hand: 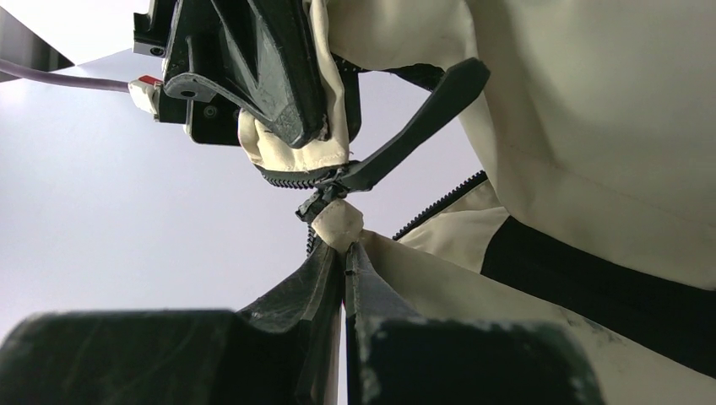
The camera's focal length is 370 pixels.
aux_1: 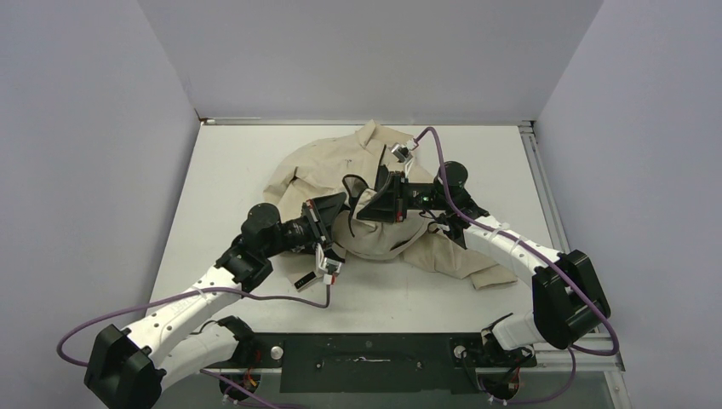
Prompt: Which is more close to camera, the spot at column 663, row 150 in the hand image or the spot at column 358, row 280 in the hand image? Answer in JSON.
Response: {"answer": "spot at column 358, row 280 in the hand image"}

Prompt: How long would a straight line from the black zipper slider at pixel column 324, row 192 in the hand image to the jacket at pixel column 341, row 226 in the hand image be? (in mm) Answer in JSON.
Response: {"answer_mm": 13}

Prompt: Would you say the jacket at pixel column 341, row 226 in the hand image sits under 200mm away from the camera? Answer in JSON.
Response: {"answer": true}

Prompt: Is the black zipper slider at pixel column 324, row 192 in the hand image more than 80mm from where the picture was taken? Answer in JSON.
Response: {"answer": true}

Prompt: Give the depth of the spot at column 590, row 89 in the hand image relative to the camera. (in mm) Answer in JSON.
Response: {"answer_mm": 130}

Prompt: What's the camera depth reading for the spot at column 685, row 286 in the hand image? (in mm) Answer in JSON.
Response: {"answer_mm": 155}

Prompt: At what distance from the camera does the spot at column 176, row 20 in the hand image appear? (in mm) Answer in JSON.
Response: {"answer_mm": 148}

